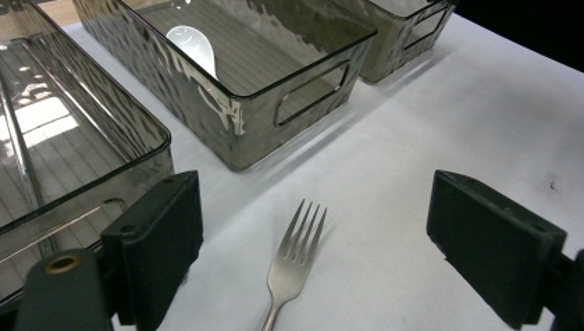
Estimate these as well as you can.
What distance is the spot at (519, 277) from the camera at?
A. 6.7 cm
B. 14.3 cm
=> A.
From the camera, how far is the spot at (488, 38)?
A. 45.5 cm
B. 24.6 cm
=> A.
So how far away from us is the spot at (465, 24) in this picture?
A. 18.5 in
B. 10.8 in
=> A.
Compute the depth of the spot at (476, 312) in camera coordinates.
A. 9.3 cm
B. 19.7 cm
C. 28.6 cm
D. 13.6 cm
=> B.
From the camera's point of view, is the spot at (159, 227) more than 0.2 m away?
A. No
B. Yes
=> A.
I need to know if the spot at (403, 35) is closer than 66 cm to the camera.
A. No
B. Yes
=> B.
